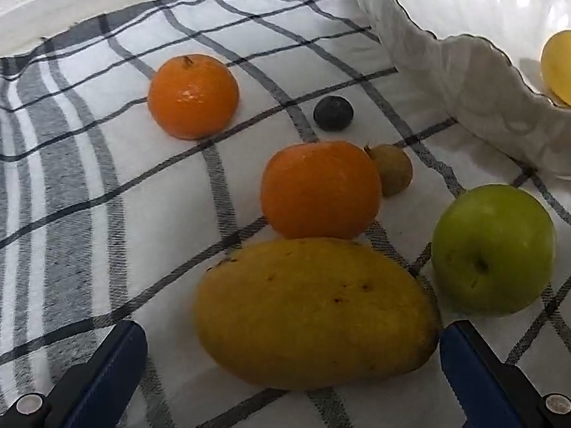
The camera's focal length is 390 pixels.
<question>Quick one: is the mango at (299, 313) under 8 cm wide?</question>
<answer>Yes</answer>
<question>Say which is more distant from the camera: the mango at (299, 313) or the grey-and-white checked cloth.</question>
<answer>grey-and-white checked cloth</answer>
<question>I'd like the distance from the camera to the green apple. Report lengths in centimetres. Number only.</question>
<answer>11.4</answer>
